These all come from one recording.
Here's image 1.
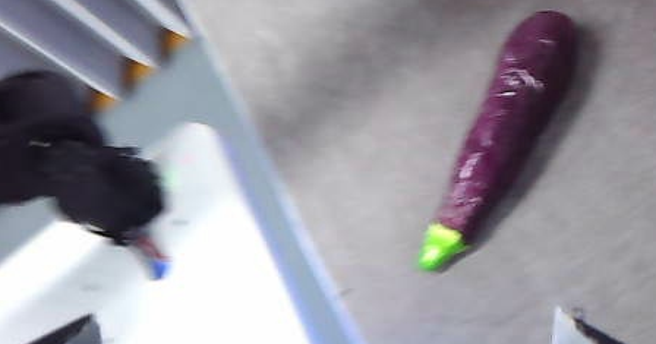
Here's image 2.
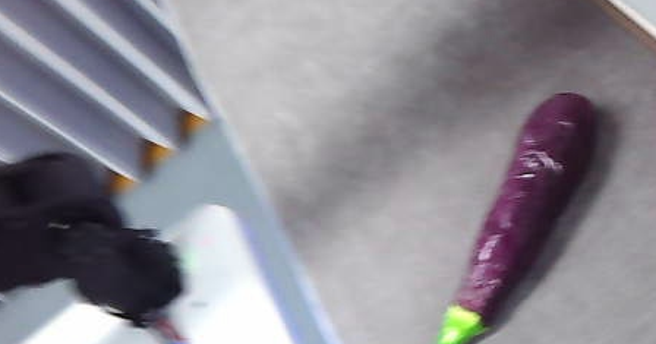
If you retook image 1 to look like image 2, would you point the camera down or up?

up

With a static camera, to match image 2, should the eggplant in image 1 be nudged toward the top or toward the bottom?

toward the bottom

